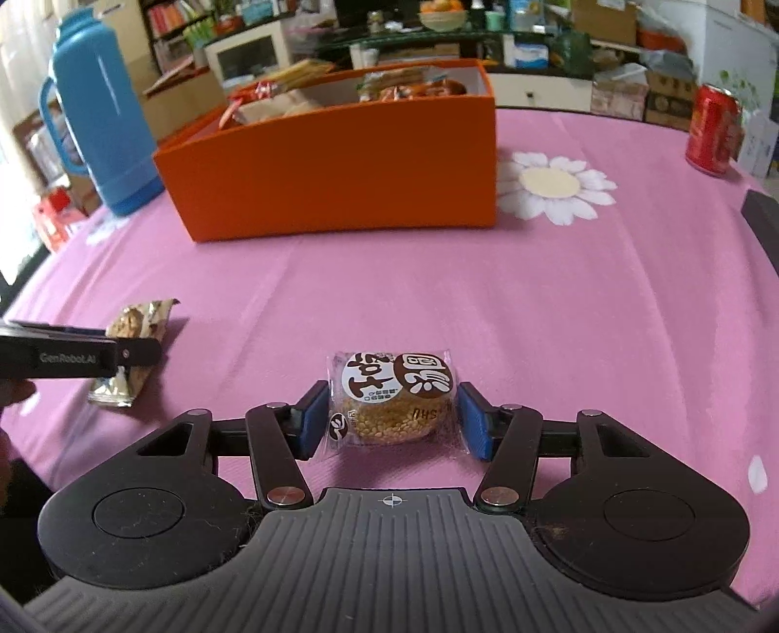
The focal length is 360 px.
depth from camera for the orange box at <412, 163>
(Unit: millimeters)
approximately 234 mm
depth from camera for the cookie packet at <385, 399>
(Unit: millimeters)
approximately 117 mm
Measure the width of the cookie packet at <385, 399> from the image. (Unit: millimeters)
approximately 43 mm
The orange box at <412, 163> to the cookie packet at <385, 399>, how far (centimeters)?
approximately 17.3 cm
